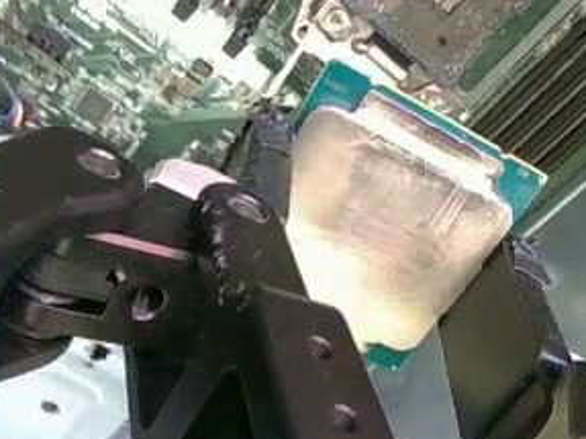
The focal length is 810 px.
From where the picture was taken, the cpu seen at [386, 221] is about 0.14 m away.
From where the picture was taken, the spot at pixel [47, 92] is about 0.32 m away.
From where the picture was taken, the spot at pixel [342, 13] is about 0.28 m away.
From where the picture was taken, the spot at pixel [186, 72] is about 0.31 m away.
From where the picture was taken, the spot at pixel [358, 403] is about 0.08 m away.
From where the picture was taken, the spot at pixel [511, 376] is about 0.13 m away.
